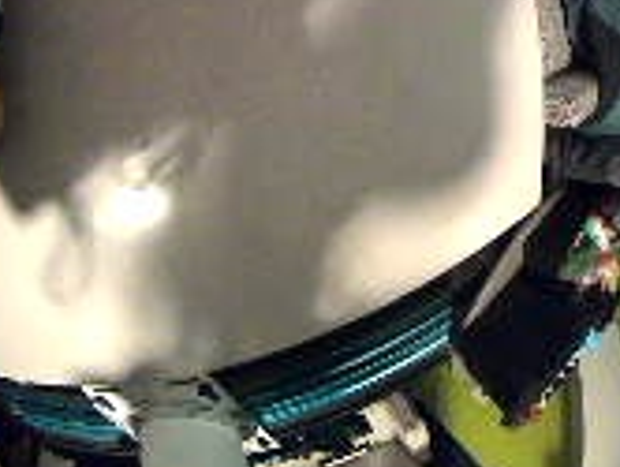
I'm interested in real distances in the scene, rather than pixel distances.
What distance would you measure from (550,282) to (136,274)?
98.7cm

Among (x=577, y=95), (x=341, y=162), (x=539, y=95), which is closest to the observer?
(x=341, y=162)

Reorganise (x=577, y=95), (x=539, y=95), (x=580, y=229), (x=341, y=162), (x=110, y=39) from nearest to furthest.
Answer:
(x=110, y=39) → (x=341, y=162) → (x=539, y=95) → (x=577, y=95) → (x=580, y=229)

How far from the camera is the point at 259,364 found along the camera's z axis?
0.842ft

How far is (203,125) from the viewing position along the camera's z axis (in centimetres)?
10.6

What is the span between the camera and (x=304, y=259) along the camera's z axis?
15.2 centimetres

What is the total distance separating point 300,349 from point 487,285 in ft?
2.487

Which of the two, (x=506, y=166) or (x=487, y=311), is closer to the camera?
(x=506, y=166)

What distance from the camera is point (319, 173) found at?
0.131m

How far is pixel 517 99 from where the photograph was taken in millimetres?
151

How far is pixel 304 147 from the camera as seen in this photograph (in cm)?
12.3

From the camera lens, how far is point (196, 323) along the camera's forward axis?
0.503ft

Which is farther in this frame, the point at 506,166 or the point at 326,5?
the point at 506,166

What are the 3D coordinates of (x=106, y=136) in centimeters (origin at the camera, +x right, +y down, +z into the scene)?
(-8.4, -3.2, 9.7)

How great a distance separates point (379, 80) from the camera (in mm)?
116

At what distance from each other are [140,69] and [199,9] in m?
0.034

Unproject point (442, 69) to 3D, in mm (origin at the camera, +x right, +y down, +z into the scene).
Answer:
(73, -84, 123)

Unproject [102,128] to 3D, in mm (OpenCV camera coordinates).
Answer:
(-85, -34, 95)

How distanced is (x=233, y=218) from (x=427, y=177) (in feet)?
0.353

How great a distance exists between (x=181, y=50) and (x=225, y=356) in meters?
0.165

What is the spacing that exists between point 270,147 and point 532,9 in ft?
0.705

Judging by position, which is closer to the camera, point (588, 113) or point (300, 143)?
point (300, 143)

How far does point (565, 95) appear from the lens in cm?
47.3
